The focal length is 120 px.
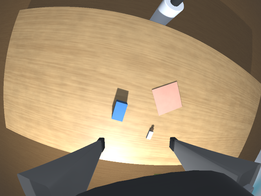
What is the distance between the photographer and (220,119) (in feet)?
1.73

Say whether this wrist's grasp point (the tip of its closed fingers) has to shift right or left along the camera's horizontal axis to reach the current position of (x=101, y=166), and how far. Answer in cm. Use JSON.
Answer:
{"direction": "left", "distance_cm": 39.7}

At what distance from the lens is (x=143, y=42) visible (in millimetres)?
415

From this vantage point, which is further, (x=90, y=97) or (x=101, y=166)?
(x=101, y=166)

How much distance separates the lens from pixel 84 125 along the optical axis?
45.0 centimetres

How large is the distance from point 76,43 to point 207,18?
5.558 feet

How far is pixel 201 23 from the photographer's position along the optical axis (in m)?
1.20

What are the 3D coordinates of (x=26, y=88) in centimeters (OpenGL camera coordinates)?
(-44.2, 4.1, -39.1)

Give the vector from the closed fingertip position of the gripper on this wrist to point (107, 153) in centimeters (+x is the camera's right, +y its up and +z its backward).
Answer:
(-10.6, -18.3, -34.2)

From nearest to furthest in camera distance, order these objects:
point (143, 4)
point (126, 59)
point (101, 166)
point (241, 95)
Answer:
point (126, 59), point (241, 95), point (143, 4), point (101, 166)

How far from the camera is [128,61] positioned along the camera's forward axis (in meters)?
0.42

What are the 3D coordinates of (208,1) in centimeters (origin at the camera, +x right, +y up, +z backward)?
(112.8, 139.3, -113.3)

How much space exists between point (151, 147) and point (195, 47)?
1.545 feet

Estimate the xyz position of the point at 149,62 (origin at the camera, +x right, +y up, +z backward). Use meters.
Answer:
(0.069, 0.131, -0.431)

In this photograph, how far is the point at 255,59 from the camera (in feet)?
4.62

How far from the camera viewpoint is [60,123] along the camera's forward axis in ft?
1.44

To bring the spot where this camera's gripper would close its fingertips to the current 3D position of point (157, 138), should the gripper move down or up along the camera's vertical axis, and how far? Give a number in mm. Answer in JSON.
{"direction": "down", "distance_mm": 115}

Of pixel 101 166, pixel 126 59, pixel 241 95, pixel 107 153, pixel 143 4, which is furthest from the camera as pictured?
pixel 101 166

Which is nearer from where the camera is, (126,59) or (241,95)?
(126,59)

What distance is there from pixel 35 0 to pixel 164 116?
6.424 ft

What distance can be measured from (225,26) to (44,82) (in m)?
2.19

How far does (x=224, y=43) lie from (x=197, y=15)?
0.56 metres

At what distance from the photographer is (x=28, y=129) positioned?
1.392 feet

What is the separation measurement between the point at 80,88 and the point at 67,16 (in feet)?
0.96

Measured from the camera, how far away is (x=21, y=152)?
1255 millimetres

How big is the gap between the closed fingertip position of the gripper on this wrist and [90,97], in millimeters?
332

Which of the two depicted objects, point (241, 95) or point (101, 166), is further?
point (101, 166)
